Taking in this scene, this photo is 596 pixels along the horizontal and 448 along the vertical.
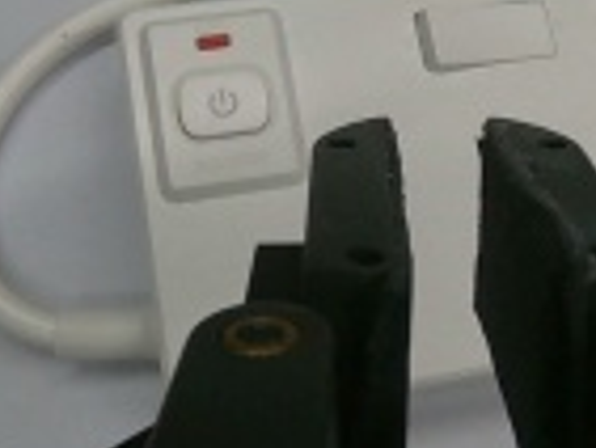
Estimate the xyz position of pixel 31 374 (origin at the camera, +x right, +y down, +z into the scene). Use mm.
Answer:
(-55, 31, 197)

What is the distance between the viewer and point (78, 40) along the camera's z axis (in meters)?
0.21

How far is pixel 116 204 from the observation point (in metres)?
0.21

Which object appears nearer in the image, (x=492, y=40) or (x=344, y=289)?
(x=344, y=289)

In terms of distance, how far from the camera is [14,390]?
0.645ft

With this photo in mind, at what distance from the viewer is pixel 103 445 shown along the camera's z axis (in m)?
0.20

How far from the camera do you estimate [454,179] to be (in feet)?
0.61

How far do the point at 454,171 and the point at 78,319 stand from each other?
8.2cm

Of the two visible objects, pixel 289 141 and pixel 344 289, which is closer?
pixel 344 289

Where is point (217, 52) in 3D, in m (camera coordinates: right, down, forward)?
(-0.016, -0.035, 0.188)

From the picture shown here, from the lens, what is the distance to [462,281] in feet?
0.60

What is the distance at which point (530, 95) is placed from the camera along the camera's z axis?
192 mm

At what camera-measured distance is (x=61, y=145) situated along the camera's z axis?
0.21 m

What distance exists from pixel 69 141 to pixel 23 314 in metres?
0.04

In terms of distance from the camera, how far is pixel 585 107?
191 mm

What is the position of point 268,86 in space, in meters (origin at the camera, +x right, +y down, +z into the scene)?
(-0.006, -0.028, 0.187)

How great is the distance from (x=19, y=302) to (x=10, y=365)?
1.5 centimetres

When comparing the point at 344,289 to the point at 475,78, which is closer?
the point at 344,289

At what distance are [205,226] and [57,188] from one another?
4.3 cm

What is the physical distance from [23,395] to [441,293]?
0.292ft

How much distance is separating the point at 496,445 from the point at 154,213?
8.9 centimetres
